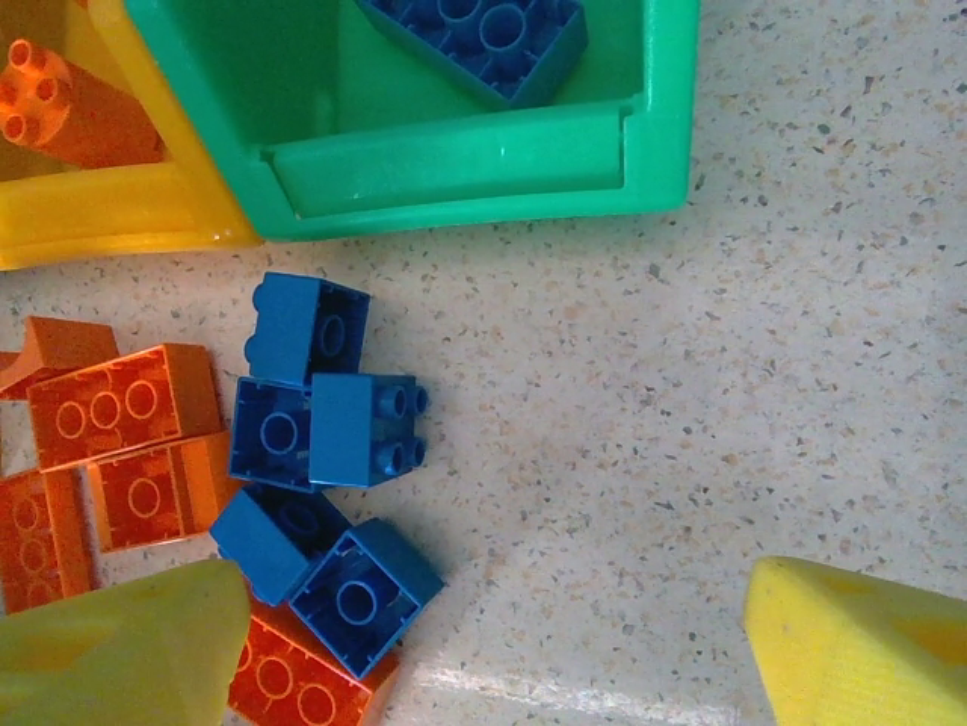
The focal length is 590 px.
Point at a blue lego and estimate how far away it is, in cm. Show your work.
Location: (360, 598)
Opposite edges: (321, 638), (412, 547)
Size in pixels = √((412 - 321)² + (638 - 547)²) = 129 px
Actual size ≈ 3.7 cm
Distance = focal length · actual size / size in pixels = 590 · 3.7 / 129 = 16.9 cm
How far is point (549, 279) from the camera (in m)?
0.182
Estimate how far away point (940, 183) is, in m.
0.154
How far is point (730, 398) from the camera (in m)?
0.167
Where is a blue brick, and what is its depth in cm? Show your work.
Location: (310, 324)
Opposite edges: (297, 384), (314, 278)
Size in pixels = √((314 - 297)² + (384 - 278)²) = 107 px
Actual size ≈ 3.1 cm
Distance = focal length · actual size / size in pixels = 590 · 3.1 / 107 = 17.1 cm
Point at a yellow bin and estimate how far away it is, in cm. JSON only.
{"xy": [62, 212], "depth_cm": 18.1}
